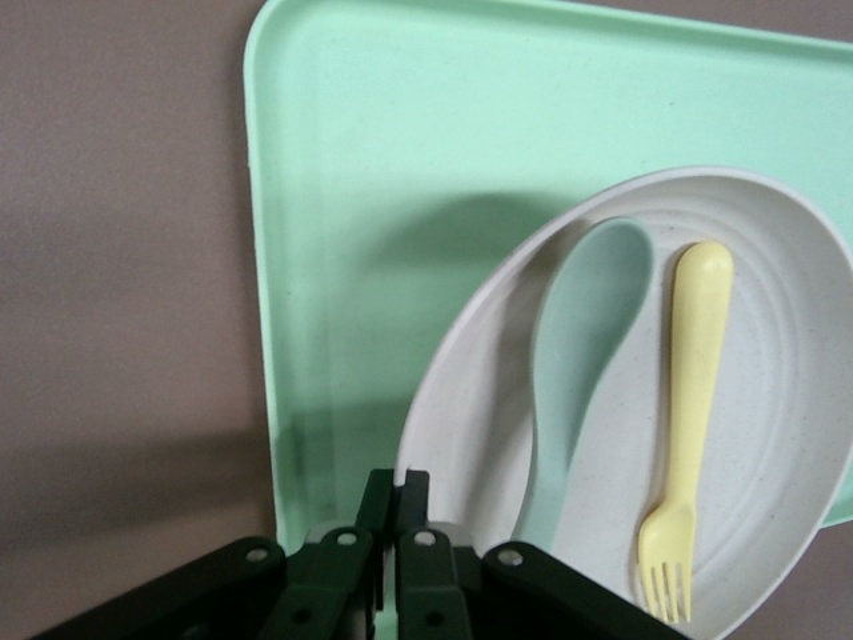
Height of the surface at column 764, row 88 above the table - 0 millimeters
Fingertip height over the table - 53 millimeters
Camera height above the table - 195 millimeters
